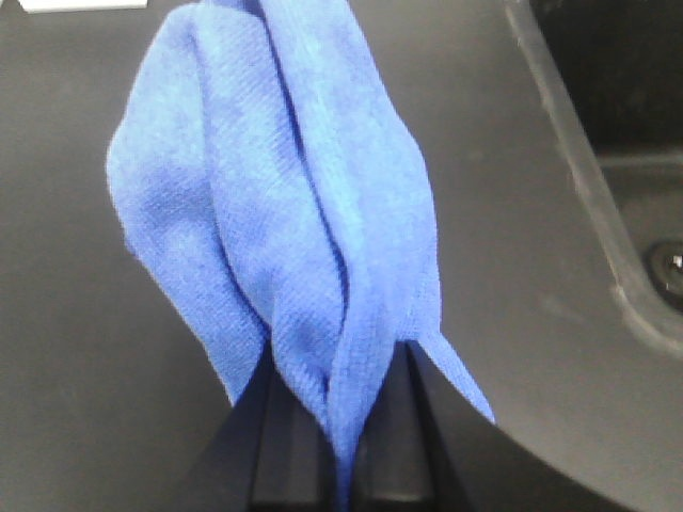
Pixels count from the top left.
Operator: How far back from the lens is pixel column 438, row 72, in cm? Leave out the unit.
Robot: 50.1
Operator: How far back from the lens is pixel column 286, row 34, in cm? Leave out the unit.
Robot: 10.9
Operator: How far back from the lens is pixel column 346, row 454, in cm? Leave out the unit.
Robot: 8.6
